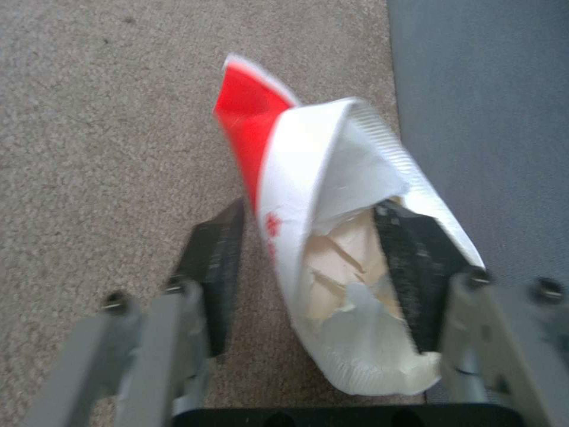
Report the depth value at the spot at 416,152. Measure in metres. Approx. 0.251 metres
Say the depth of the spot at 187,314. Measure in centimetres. Approx. 7.6 centimetres
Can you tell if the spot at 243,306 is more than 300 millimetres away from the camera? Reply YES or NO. NO
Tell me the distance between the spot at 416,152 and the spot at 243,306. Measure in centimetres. Approx. 18.1 centimetres
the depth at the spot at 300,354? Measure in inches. Approx. 6.7 inches
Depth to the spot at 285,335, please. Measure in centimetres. Approx. 17.0 centimetres
